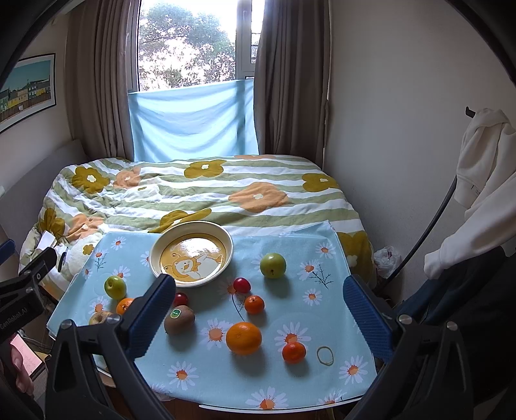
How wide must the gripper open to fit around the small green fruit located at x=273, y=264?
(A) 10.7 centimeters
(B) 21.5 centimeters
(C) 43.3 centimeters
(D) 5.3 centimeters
D
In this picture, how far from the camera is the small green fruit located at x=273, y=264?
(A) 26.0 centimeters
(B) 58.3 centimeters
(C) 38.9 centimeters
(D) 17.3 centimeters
C
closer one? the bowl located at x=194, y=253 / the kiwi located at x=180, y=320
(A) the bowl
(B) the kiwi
B
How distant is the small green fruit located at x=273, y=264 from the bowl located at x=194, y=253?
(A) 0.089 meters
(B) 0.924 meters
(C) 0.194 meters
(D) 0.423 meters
C
